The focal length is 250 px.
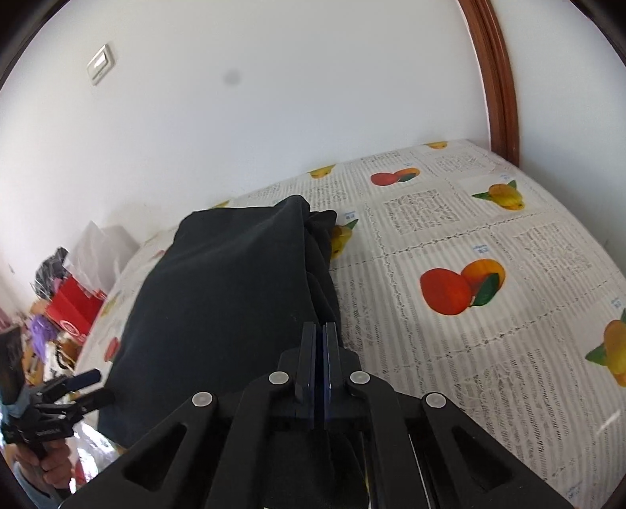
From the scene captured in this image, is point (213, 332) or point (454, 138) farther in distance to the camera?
point (454, 138)

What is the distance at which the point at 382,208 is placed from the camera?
1.004ft

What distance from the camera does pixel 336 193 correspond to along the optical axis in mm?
378

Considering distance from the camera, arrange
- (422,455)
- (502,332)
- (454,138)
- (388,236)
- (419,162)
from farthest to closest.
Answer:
(454,138) → (419,162) → (388,236) → (502,332) → (422,455)

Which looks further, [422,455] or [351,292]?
[351,292]

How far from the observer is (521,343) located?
0.402ft

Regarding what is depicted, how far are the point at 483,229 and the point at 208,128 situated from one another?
1.666ft

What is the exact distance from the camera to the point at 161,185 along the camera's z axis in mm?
499

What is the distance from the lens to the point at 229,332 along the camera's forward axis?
0.146 meters

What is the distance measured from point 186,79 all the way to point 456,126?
22.47 inches

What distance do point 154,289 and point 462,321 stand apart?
287 mm

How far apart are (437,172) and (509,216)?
5.88 inches

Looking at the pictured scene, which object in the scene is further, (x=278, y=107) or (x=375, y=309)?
(x=278, y=107)

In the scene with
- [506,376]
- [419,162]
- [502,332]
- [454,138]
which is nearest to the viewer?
[506,376]

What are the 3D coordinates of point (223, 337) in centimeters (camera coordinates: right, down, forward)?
(-5.9, 5.3, 14.6)

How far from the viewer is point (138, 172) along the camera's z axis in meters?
0.472

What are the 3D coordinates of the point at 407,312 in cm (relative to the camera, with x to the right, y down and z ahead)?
(7.6, 4.7, 18.4)

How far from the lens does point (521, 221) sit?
20.3cm

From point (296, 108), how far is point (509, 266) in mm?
433

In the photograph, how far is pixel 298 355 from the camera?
0.085 m

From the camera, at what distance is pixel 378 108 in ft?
1.333

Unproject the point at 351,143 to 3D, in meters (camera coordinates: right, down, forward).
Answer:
(0.075, -0.224, 0.454)

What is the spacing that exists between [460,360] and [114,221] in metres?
0.832
